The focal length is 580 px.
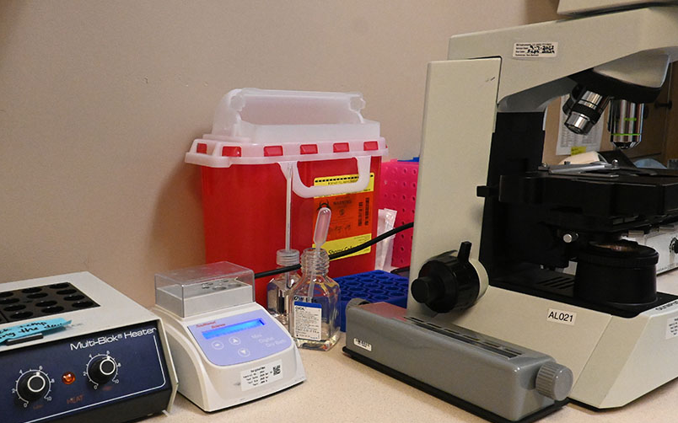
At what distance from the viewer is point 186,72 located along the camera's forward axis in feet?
3.59

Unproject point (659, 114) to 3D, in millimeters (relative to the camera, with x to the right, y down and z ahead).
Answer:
(1311, -398, 2480)

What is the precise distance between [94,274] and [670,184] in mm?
906

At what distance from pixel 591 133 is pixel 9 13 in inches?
74.3

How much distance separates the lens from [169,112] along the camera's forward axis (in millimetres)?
1078

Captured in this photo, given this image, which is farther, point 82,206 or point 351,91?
point 351,91

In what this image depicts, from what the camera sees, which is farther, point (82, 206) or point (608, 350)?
point (82, 206)

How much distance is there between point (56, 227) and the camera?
38.0 inches

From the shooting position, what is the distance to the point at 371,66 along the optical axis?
1434 millimetres

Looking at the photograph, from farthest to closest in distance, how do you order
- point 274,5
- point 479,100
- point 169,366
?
point 274,5, point 479,100, point 169,366

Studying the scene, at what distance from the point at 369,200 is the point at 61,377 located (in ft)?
2.42

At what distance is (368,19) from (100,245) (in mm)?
815

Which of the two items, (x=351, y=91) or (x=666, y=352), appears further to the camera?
(x=351, y=91)

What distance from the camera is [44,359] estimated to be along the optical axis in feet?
2.10

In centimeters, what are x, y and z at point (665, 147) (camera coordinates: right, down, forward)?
(137, -27, 254)

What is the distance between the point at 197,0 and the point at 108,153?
0.34m

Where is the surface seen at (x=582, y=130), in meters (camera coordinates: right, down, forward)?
(0.35, -0.12, 0.87)

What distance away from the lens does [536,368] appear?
0.73m

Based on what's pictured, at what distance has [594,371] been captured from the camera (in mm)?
772

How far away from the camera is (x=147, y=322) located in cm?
73

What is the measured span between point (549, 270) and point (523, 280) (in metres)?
0.09

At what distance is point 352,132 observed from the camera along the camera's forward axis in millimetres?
1180

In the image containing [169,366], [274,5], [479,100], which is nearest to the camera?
[169,366]
